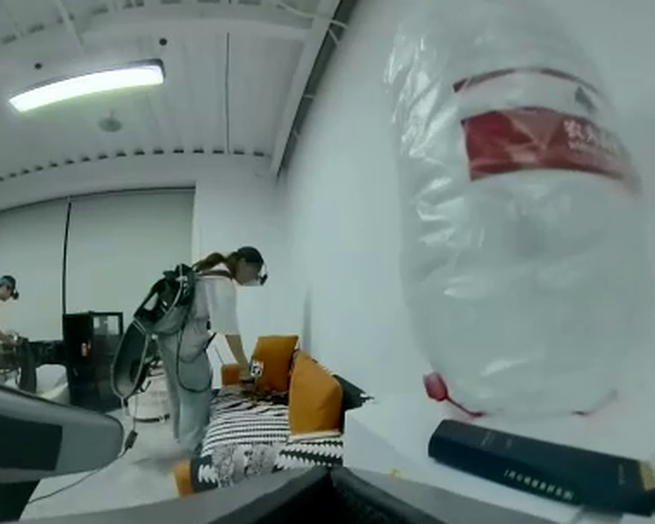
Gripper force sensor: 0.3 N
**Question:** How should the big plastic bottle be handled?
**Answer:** Grip gently and keep it upright.

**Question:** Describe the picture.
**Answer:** A large clear plastic bottle and a dark book sit on a white surface in a white room, while a person wearing a backpack-like device leans over a couch with orange pillows.

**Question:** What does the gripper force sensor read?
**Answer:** The gripper force sensor reads 0.3 N.

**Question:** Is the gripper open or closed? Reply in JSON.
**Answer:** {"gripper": "open"}

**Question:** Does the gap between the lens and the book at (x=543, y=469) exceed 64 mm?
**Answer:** Yes

